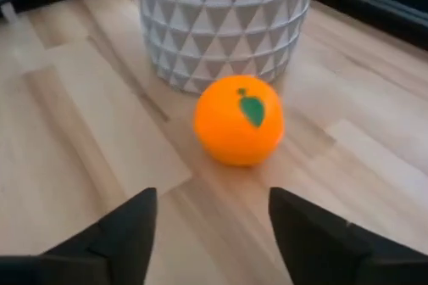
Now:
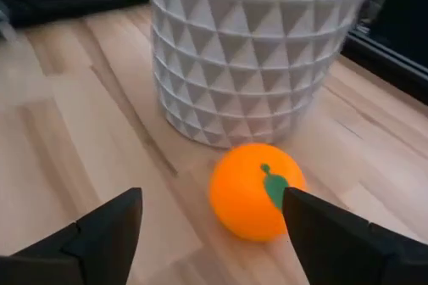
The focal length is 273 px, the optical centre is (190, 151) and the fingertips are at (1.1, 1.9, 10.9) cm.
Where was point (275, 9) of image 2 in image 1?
out of view
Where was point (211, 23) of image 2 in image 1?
out of view
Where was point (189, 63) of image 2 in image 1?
[171, 9]
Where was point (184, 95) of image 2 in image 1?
[170, 44]
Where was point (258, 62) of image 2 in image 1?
out of view
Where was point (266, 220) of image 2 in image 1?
[245, 139]
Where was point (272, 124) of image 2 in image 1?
[256, 65]
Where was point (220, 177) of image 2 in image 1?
[203, 107]
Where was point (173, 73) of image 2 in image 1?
[158, 23]
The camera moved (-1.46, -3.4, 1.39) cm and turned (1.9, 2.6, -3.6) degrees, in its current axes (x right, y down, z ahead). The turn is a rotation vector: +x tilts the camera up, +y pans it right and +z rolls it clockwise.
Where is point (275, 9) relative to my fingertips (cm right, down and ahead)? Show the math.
In image 1: out of view, so can't triangulate
Depth by eye ≈ 12.8 cm
Right of the camera = (x - centre x) * depth / focal length = (275 - 190) * 12.8 / 273 = 4.0 cm
Down from the camera = (y - centre y) * depth / focal length = (9 - 151) * 12.8 / 273 = -6.7 cm
From the fingertips = (right, down, depth) - fingertips = (4.0, -6.7, 12.8) - (1.1, 1.9, 10.9) = (2.9, -8.6, 1.9) cm
Would closing now pinch that exact spot? no
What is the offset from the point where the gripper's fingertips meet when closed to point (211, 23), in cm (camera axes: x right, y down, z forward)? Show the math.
In image 1: out of view, so can't triangulate
Depth by eye ≈ 13.9 cm
Right of the camera = (x - centre x) * depth / focal length = (211 - 190) * 13.9 / 273 = 1.1 cm
Down from the camera = (y - centre y) * depth / focal length = (23 - 151) * 13.9 / 273 = -6.5 cm
From the fingertips = (right, down, depth) - fingertips = (1.1, -6.5, 13.9) - (1.1, 1.9, 10.9) = (0.0, -8.4, 3.0) cm
Would closing now pinch that exact spot? no
